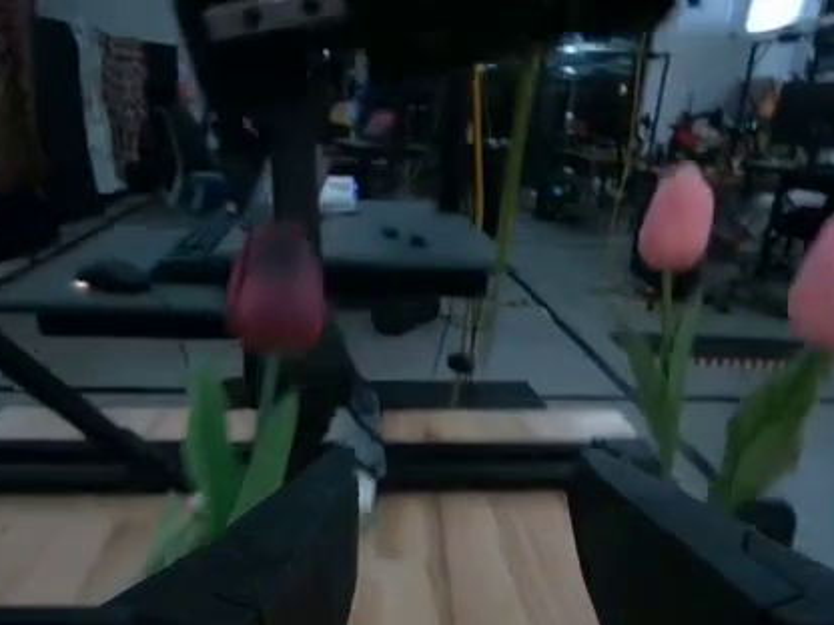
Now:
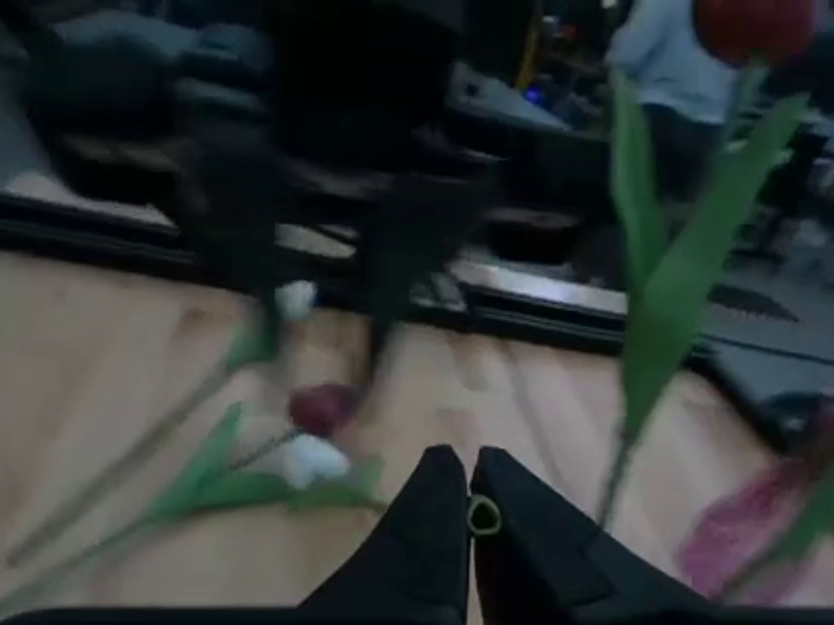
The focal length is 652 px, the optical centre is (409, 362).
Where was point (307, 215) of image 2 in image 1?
moved
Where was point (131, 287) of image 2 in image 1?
[69, 509]
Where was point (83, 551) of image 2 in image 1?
out of view
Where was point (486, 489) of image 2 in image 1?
on the gripper
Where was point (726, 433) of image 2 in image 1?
hidden
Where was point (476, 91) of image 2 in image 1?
[424, 240]
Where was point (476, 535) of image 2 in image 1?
on the gripper
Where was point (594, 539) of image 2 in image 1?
on the gripper
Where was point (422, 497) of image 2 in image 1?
on the gripper
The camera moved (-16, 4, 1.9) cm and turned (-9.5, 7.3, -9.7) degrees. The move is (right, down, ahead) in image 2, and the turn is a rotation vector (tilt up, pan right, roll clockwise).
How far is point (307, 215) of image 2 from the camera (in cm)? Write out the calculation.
Same point in image 1: it moved, so can't triangulate
Depth ≈ 22.4 cm
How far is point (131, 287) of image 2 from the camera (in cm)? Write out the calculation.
Same point in image 1: (69, 509)
Lens distortion: small
Without the rotation = (69, 509) rotated by (9.5, -7.3, 9.7) degrees = (-50, 336)
Disparity in x = -50 − 131 = -181 px
Pixels from centre = -50 − 409 = -459 px
Depth = (focal length × move right − pixels from centre × move ahead) / disparity = (652 × (-16) − (-459) × 1.9) / (-181) = (-10432 − (-872.1)) / (-181) = -9559.9 / (-181) = 52.8 cm
